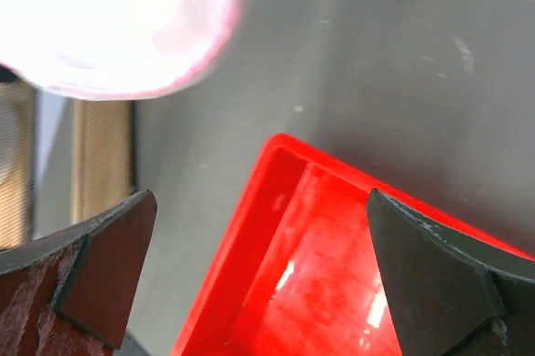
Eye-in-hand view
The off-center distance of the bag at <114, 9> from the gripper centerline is 3.3 in to the left.
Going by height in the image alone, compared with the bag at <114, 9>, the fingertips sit lower.
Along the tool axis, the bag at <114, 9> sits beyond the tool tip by 4.4 in.
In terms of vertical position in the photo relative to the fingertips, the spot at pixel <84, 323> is further down.
